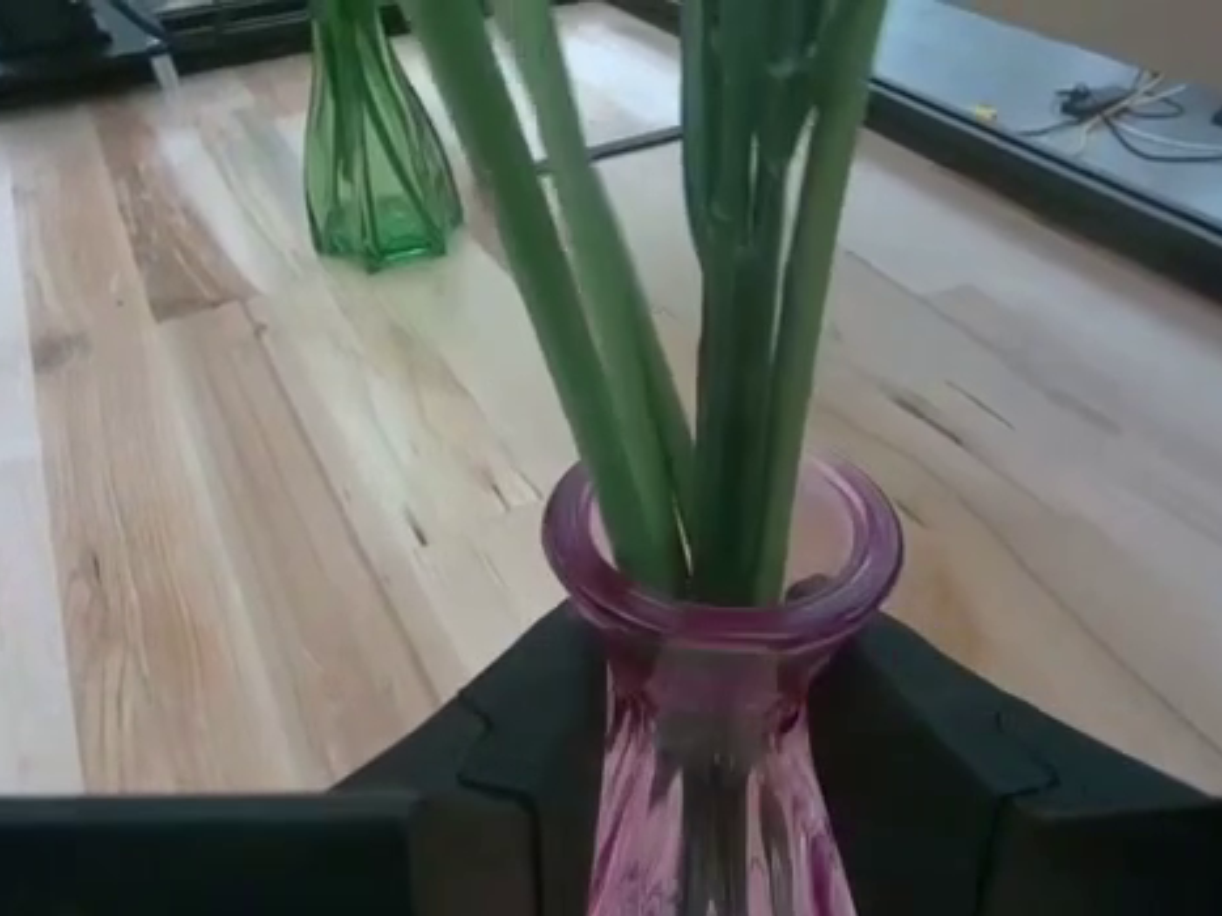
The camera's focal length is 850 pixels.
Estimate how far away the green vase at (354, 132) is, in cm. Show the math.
True size ≈ 4.9 cm
Opposite edges: (308, 144), (428, 115)
Apparent size = √((428 - 308)² + (144 - 115)²) = 123 px
Distance = focal length × true size / apparent size = 850 × 4.9 / 123 = 33.9 cm
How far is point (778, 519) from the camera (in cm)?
9.3
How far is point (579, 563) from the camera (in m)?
0.092
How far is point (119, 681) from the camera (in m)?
0.211
